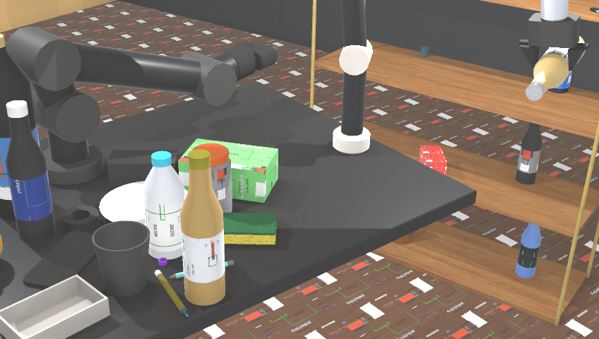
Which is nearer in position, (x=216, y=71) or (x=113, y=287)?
(x=113, y=287)

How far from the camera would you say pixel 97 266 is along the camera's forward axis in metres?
1.21

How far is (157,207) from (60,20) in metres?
4.05

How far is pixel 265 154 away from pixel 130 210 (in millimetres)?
263

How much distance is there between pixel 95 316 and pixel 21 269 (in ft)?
0.62

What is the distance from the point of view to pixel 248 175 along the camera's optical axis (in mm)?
1371

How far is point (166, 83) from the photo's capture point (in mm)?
1519

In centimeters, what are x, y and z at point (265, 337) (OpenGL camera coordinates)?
(-9.7, -48.3, -222.9)

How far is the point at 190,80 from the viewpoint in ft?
5.10

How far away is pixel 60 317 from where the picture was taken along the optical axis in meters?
1.09

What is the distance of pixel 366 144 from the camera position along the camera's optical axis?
157.3cm

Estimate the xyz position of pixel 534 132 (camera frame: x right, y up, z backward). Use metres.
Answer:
(0.709, 0.112, -2.338)

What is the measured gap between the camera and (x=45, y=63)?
51.43 inches

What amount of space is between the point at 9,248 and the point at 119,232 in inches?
8.47

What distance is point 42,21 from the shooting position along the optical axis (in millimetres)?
4856

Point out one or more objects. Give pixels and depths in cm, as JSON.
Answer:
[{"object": "phone", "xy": [63, 260], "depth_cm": 120.3}]

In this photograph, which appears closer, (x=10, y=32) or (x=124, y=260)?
(x=124, y=260)

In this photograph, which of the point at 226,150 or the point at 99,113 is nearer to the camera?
the point at 226,150
